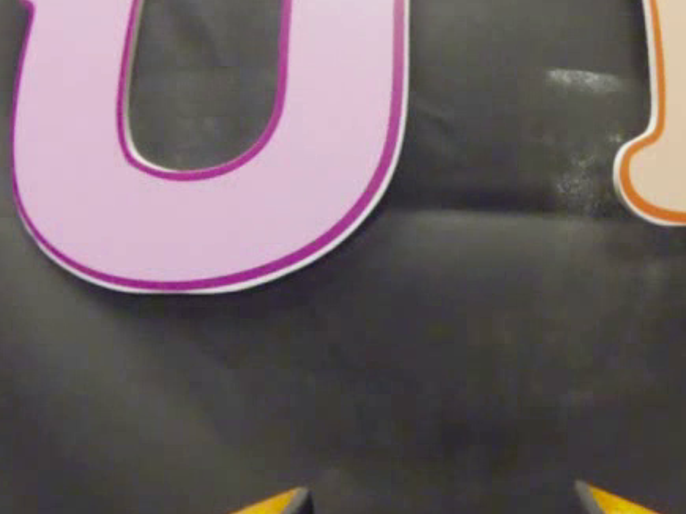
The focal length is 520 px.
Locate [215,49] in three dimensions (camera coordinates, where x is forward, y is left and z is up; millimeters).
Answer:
(267, 78, 134)

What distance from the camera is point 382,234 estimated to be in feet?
0.83

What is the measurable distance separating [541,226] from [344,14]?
0.17 meters

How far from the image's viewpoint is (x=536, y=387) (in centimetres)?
24.8

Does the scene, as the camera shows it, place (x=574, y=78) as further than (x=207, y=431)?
No

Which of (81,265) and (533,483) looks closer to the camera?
(533,483)

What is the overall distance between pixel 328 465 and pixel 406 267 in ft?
0.44

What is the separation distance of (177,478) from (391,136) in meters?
0.26

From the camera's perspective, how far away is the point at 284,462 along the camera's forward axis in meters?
0.27

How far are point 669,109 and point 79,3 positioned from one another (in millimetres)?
374

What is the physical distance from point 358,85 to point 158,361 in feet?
0.66

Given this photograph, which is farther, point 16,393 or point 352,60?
point 16,393

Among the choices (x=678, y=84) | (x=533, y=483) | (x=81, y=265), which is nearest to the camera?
(x=678, y=84)

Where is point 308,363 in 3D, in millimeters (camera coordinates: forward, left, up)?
(263, 19, -62)

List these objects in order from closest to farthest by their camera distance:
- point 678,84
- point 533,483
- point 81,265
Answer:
point 678,84 < point 533,483 < point 81,265

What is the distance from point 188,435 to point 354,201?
0.18m

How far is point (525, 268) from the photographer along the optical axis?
0.25 metres

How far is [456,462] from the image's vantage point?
0.26 meters

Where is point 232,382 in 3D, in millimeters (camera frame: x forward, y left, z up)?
(270, 62, -76)

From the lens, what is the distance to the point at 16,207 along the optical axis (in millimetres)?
288

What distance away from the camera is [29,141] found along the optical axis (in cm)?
28.4

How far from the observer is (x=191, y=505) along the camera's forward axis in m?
0.28

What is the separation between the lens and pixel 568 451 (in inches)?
9.71
